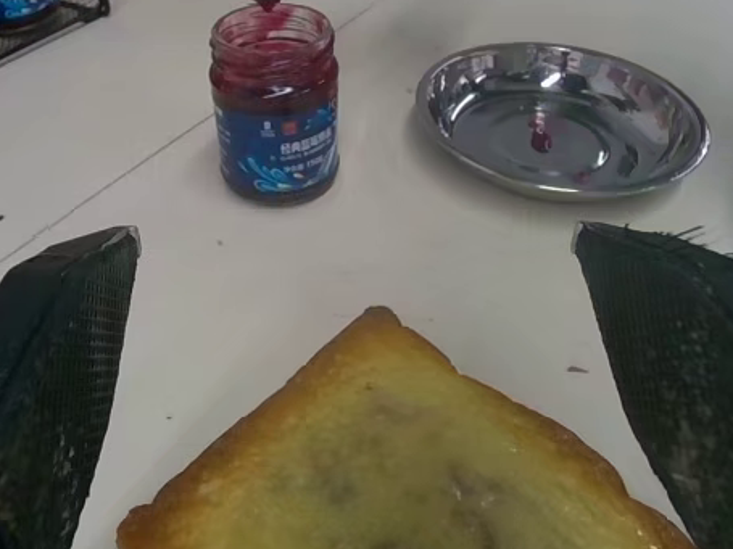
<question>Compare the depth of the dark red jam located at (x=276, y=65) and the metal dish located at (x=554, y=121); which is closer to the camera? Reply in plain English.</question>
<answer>From the camera's viewpoint, the closer of the dark red jam located at (x=276, y=65) and the metal dish located at (x=554, y=121) is the dark red jam.</answer>
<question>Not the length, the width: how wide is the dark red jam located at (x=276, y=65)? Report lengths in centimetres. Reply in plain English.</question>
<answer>Edge to edge, the dark red jam located at (x=276, y=65) spans 5.3 cm.</answer>
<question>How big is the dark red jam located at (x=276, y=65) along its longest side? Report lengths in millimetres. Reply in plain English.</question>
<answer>At full length, the dark red jam located at (x=276, y=65) measures close to 89 mm.</answer>
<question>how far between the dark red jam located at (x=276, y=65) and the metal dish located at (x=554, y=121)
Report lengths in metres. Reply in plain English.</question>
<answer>The distance from the dark red jam located at (x=276, y=65) to the metal dish located at (x=554, y=121) is 0.173 m.</answer>
